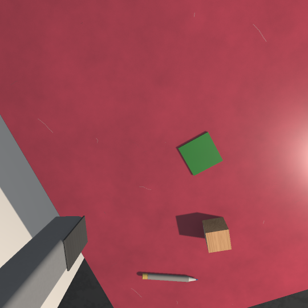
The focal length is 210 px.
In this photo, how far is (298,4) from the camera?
25.6cm

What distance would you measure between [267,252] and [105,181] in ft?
0.951

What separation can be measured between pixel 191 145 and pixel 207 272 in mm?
226

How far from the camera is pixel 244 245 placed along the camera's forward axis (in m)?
0.343

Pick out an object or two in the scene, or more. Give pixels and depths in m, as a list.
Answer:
- block (216, 234): 0.304 m
- pen (168, 277): 0.359 m
- tile (200, 153): 0.308 m

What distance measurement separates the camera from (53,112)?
1.025 feet

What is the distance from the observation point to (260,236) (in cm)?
33.7

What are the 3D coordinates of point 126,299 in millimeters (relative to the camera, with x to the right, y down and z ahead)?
(-47, 260, 386)

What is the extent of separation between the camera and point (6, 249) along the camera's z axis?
543 mm

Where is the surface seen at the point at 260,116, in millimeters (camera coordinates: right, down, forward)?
(151, -52, 292)

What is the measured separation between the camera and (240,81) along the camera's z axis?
11.13 inches

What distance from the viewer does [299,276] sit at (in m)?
0.350

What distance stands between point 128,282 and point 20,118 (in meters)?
0.315

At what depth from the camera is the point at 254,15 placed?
0.262 m

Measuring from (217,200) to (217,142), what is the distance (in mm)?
91
